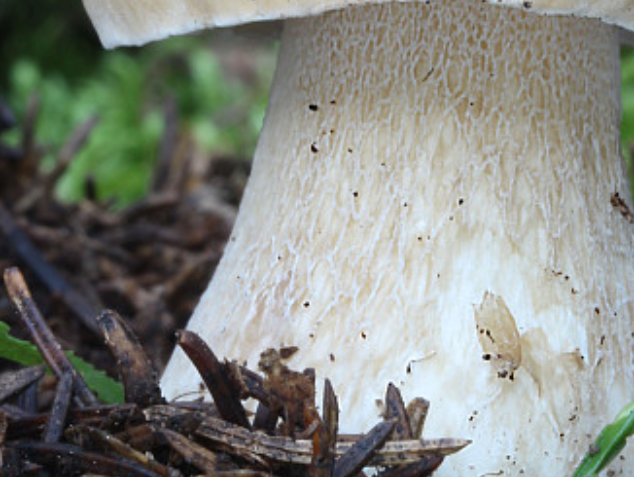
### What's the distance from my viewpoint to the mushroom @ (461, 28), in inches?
About 8.0 in.

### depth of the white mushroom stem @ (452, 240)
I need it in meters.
About 0.204 m.

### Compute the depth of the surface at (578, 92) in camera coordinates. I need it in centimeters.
About 21.0 cm.

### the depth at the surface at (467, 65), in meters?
About 0.205 m.

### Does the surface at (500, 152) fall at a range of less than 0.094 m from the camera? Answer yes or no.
No.

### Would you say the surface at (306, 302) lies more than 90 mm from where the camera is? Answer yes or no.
Yes.

